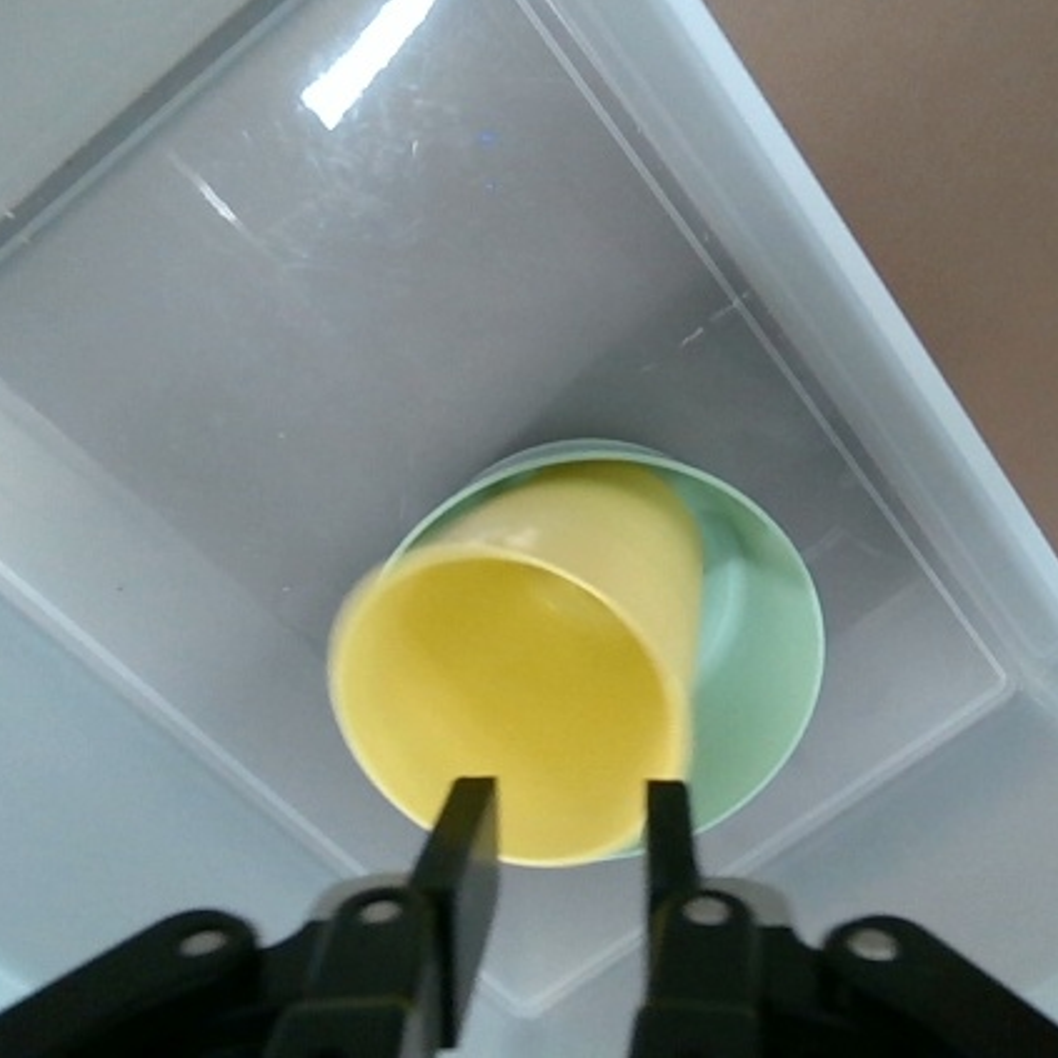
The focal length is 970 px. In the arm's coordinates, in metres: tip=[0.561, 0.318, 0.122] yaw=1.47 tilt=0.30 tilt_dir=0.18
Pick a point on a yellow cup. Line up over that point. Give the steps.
Yellow cup: at (518, 646)
Spot straight below the gripper: (555, 534)
Gap right in the picture ≈ -0.012 m
Gap up in the picture ≈ -0.024 m
Picture right, in the arm's axes = (cos(yaw), sin(yaw)) = (cos(1.47), sin(1.47)) = (0.101, 0.995)
Picture up, in the arm's axes = (-sin(yaw), cos(yaw)) = (-0.995, 0.101)
Move = gap right × picture right + gap up × picture up = -0.012 × (0.101, 0.995) + (-0.024) × (-0.995, 0.101) = (0.023, -0.014) m
New position = tip + move = (0.561, 0.318) + (0.023, -0.014) = (0.584, 0.304) m
Length of the move = √(0.023² + (-0.014)²) = 0.027 m
Lined up before the move (within 0.02 m)? 0.027 ≥ 0.02, so no
